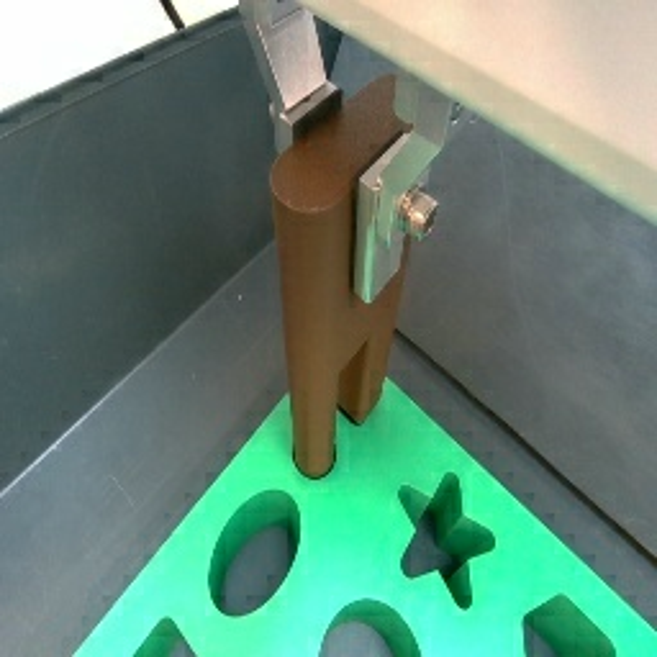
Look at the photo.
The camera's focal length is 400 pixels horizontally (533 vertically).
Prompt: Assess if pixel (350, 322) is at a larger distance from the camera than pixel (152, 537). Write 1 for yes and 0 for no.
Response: 0

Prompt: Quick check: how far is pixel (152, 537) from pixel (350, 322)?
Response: about 188 mm

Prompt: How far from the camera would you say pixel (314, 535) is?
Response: about 219 mm

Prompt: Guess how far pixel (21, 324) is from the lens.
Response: about 244 mm

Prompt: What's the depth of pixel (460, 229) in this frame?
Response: about 322 mm

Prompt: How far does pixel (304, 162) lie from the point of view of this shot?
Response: about 118 mm

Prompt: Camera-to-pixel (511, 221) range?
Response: about 305 mm

